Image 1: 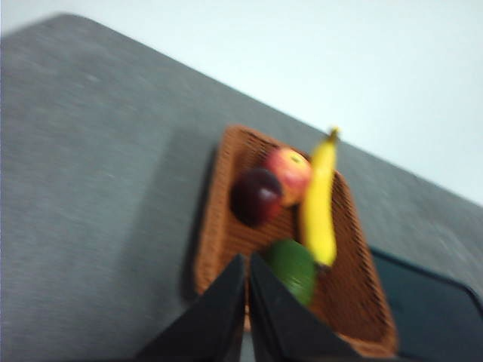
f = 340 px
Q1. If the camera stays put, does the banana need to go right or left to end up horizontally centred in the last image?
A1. left

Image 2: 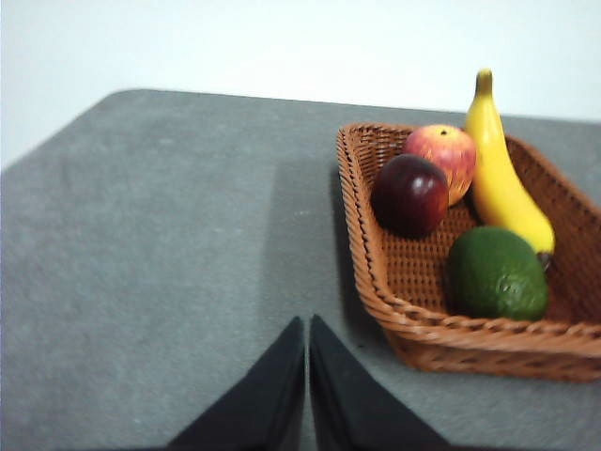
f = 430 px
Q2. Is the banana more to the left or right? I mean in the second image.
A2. right

